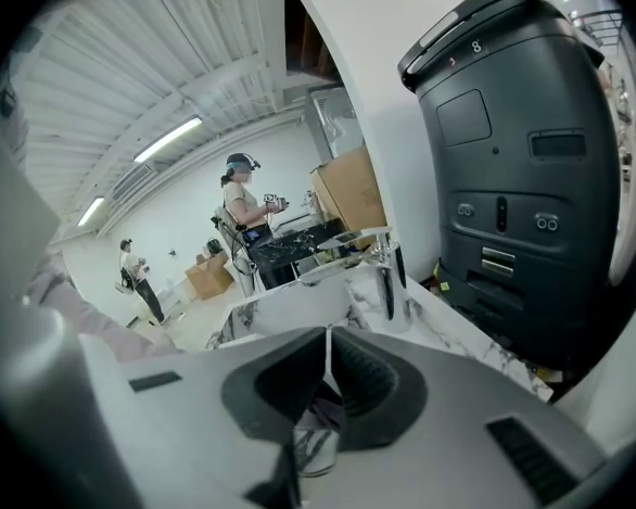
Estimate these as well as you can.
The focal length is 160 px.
d(the spot at (314, 194), the spot at (216, 161)) (m)	2.88
more distant of the spot at (307, 149) / the spot at (406, 117)	spot at (307, 149)
the spot at (314, 194) camera range (m)	1.24
the spot at (188, 215) or the spot at (315, 289) farther away	spot at (188, 215)
the spot at (239, 247) distance to camera (m)	1.21
distance the spot at (188, 215) to the spot at (307, 149) (m)	2.86
range the spot at (239, 247) to the spot at (406, 117) (m)	1.32
the spot at (216, 161) depth (m)	2.74
